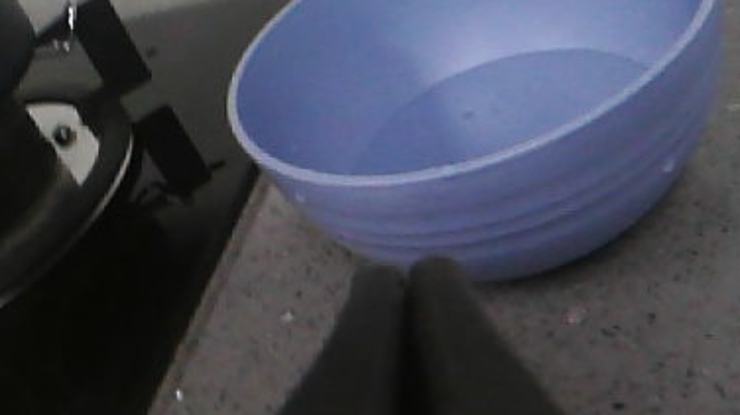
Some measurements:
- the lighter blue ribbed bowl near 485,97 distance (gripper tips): 0.234 meters.
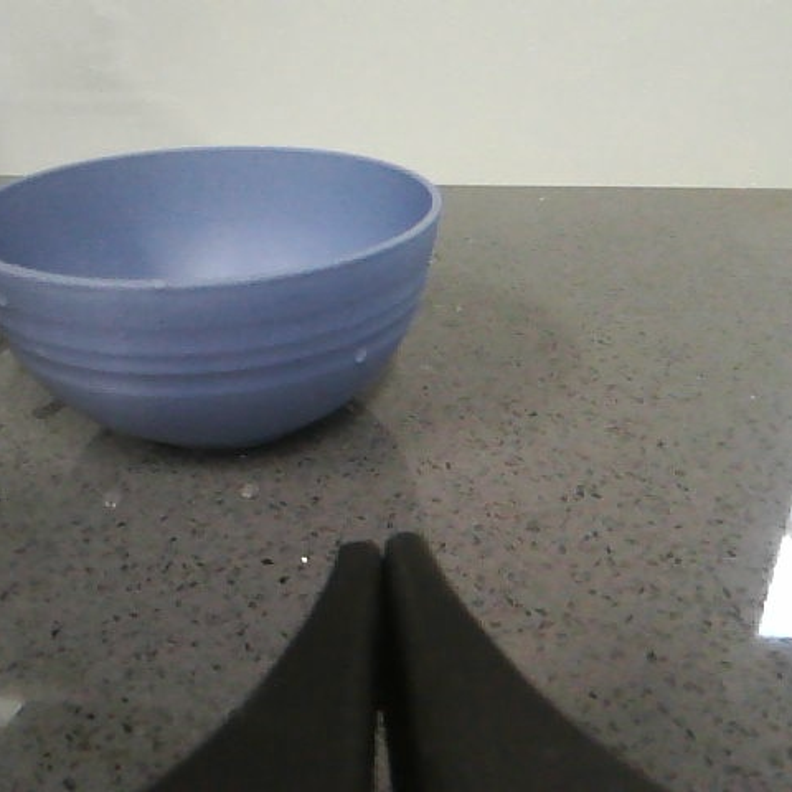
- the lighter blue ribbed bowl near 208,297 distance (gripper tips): 0.105 meters.
